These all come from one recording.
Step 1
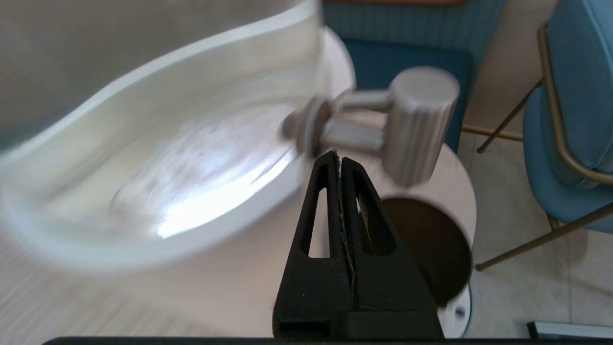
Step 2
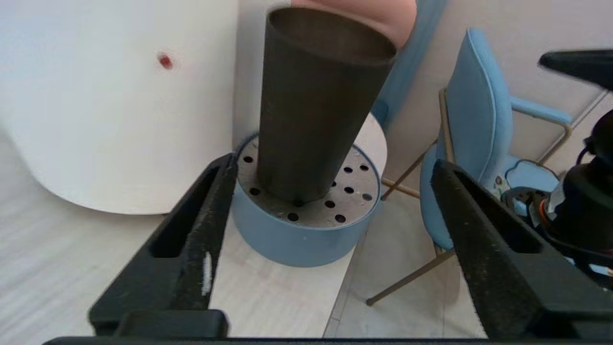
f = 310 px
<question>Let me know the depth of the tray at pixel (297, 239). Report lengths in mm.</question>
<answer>Around 221 mm.</answer>
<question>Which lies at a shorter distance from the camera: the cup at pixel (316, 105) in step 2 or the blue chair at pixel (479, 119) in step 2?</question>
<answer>The cup.</answer>
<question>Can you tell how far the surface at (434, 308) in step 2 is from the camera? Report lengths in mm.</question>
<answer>Around 1106 mm.</answer>
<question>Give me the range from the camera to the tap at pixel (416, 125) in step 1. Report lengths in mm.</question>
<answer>Around 119 mm.</answer>
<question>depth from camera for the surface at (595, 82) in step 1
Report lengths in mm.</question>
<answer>Around 514 mm.</answer>
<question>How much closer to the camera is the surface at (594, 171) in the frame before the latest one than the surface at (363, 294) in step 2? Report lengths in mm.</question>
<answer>525 mm.</answer>
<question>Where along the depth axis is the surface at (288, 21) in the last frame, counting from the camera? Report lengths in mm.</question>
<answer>Around 190 mm.</answer>
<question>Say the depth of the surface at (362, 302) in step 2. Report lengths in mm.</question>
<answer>Around 1067 mm.</answer>
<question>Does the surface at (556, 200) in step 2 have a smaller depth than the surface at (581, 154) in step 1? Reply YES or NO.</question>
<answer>YES.</answer>
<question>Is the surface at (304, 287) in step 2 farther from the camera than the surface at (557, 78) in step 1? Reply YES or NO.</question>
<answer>NO.</answer>
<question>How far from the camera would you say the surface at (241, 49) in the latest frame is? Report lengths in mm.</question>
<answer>Around 189 mm.</answer>
